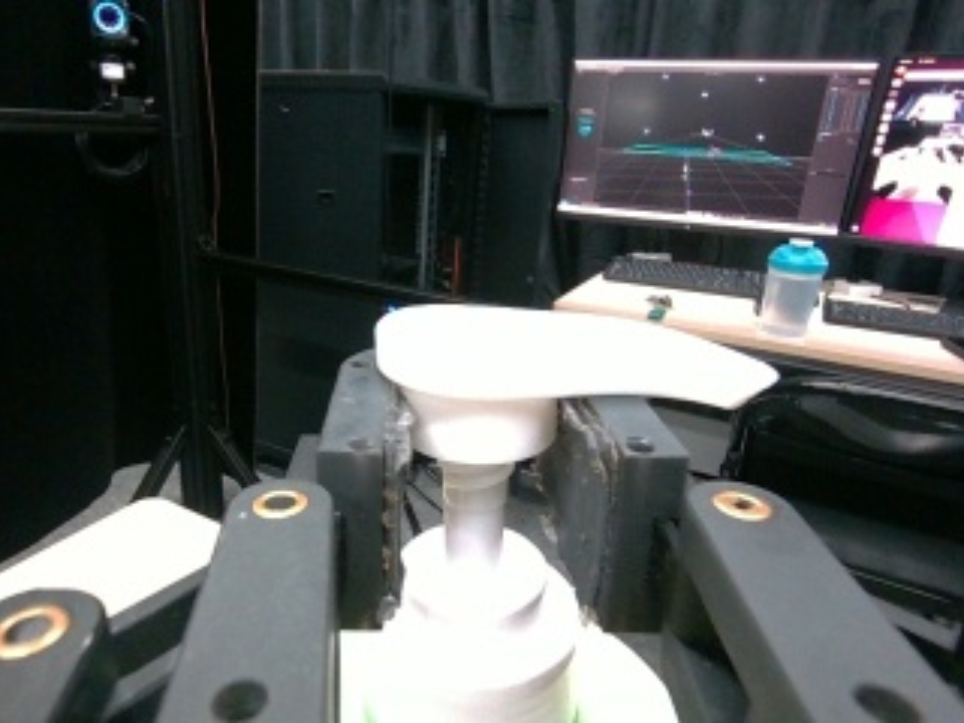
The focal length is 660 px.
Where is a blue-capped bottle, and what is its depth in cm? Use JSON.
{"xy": [793, 293], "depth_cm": 109.2}
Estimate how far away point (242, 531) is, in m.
0.07
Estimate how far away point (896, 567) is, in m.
1.05
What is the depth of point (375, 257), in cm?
166.3
